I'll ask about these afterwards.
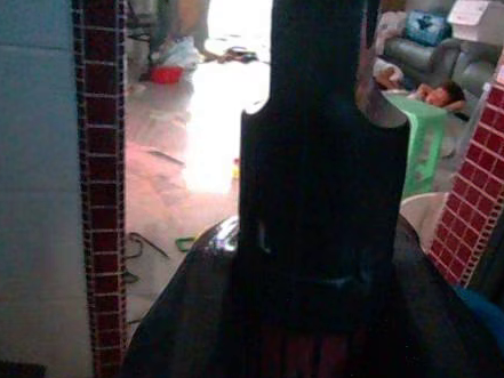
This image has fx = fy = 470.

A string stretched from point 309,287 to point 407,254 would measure 1.7 cm.
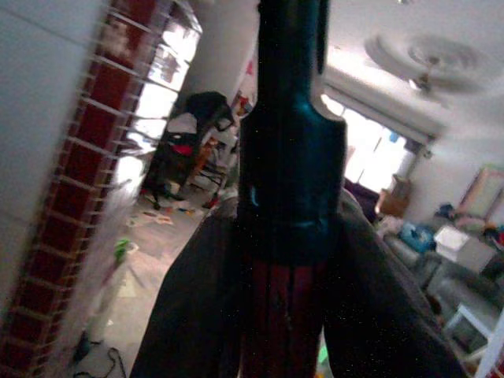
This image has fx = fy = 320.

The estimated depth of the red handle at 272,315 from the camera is 7.4 cm.
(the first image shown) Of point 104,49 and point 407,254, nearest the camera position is point 407,254.
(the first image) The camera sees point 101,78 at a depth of 68.5 cm.
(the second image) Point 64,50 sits 34.2 cm from the camera.
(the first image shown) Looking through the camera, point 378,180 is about 6.0 cm away.
